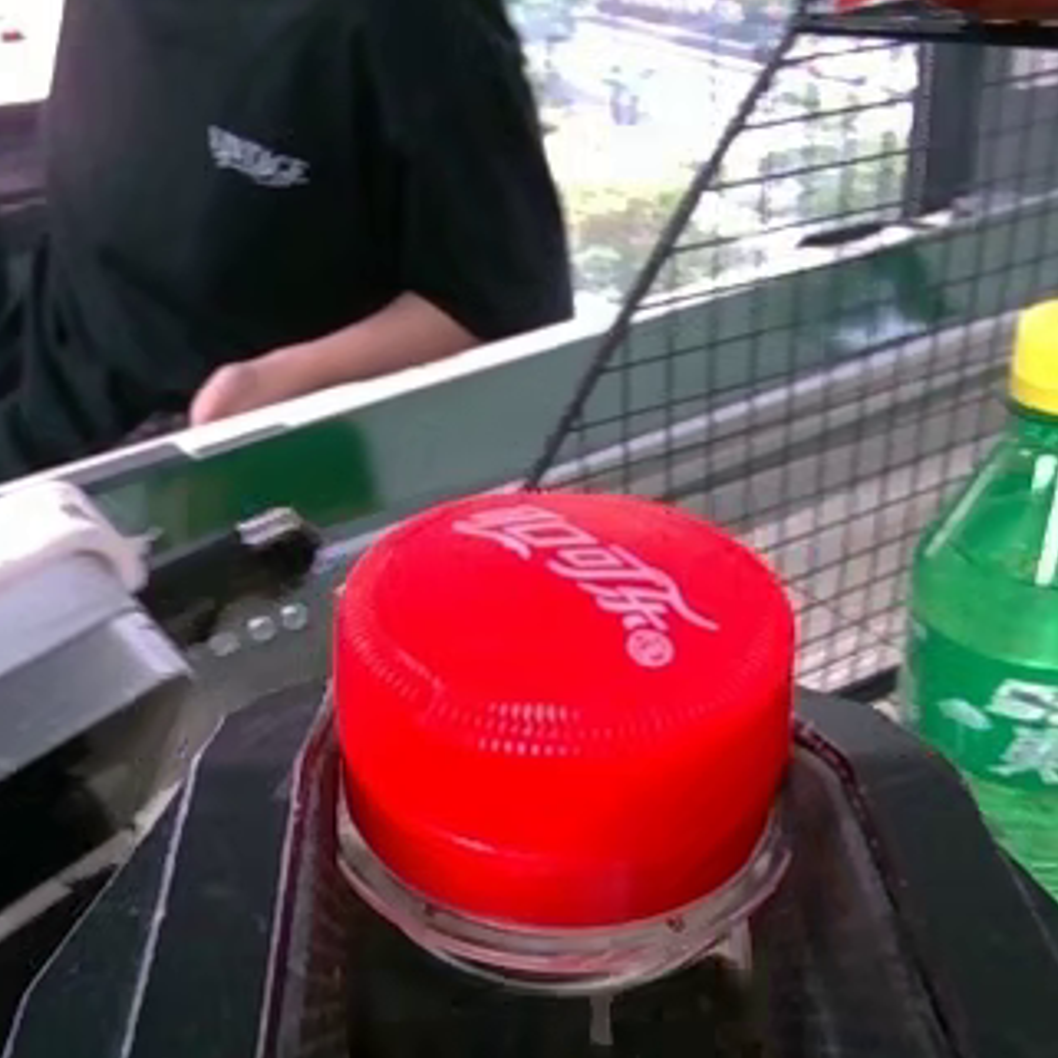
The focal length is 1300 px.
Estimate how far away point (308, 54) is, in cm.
81.7
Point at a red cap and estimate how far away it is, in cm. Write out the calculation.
Location: (558, 697)
Endpoints: (341, 708), (792, 708)
Span in the image = 792 − 341 = 451 px
Actual span ≈ 2.7 cm
Depth = focal length × actual span ÷ span in the image = 1300 × 2.7 ÷ 451 = 7.8 cm
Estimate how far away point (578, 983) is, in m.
0.078
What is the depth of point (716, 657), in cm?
7.6
